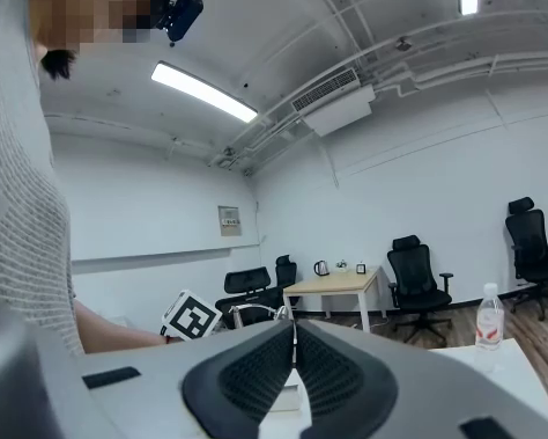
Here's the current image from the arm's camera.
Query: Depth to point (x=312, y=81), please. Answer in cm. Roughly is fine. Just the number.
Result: 169
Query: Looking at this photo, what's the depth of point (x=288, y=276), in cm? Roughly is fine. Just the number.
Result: 273
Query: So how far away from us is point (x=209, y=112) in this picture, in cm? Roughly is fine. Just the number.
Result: 234
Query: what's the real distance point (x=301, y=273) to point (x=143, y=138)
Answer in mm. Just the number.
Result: 3300
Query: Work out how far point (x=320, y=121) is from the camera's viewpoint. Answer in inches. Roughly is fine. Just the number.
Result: 88
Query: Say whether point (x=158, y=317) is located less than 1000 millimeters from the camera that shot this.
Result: no
